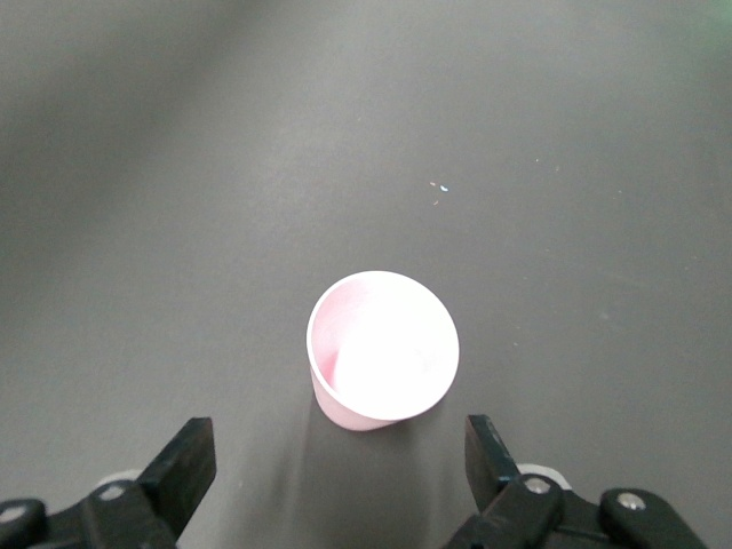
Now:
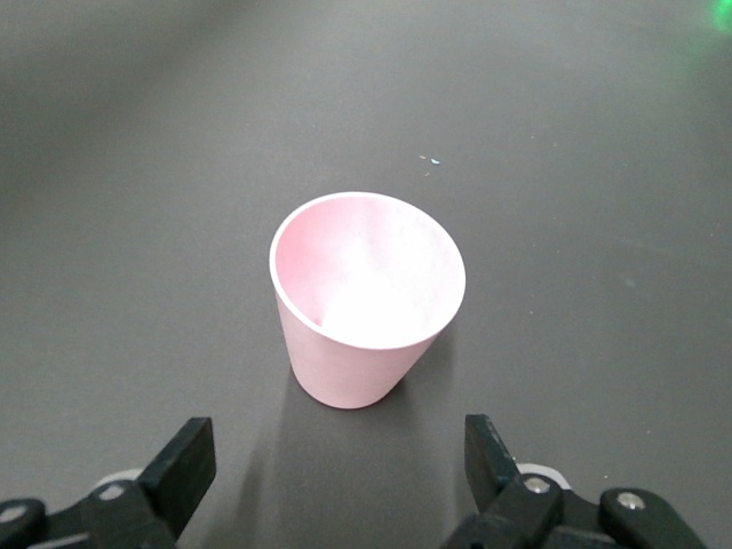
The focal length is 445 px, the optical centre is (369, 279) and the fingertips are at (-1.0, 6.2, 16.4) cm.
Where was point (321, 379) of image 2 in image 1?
[336, 413]
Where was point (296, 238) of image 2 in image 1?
[326, 308]
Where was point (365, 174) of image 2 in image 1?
[380, 202]
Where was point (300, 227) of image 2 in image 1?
[330, 300]
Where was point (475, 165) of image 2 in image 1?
[480, 192]
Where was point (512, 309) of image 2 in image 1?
[500, 340]
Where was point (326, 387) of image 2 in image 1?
[340, 418]
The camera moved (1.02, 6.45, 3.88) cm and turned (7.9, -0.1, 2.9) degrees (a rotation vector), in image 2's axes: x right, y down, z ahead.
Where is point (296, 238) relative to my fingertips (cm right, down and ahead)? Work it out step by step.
In image 1: (326, 308)
Lens distortion: small
With the camera's turn undone = (326, 308) rotated by (-7.9, 0.1, -2.9) degrees = (329, 373)
Shift in y = 373 - 238 = 135 px
Pixels from centre = 373 - 279 = 94 px
Depth = (focal length · move down - pixels from centre · move ahead) / shift = (445 · 6.45 - 94 · 3.88) / 135 = (2870.25 - 364.72) / 135 = 2505.53 / 135 = 18.6 cm
Right of the camera = (x - centre x) · depth / focal length = (296 - 369) · 18.6 / 445 = -3.1 cm
Down from the camera = (y - centre y) · depth / focal length = (238 - 279) · 18.6 / 445 = -1.7 cm
Offset = (right, down, depth) - fingertips = (-3.1, -1.7, 18.6) - (-1.0, 6.2, 16.4) = (-2.1, -7.9, 2.2) cm
If I closed now, would that point be between the fingertips? no
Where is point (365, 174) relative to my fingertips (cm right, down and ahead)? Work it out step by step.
In image 1: (380, 202)
Lens distortion: small
With the camera's turn undone = (380, 202) rotated by (-7.9, 0.1, -2.9) degrees = (378, 264)
Shift in y = 264 - 174 = 90 px
Pixels from centre = 264 - 279 = -15 px
Depth = (focal length · move down - pixels from centre · move ahead) / shift = (445 · 6.45 - (-15) · 3.88) / 90 = (2870.25 - (-58.2)) / 90 = 2928.45 / 90 = 32.5 cm
Right of the camera = (x - centre x) · depth / focal length = (365 - 369) · 32.5 / 445 = -0.3 cm
Down from the camera = (y - centre y) · depth / focal length = (174 - 279) · 32.5 / 445 = -7.7 cm
Offset = (right, down, depth) - fingertips = (-0.3, -7.7, 32.5) - (-1.0, 6.2, 16.4) = (0.7, -13.9, 16.1) cm
If I closed now, would that point be between the fingertips? no
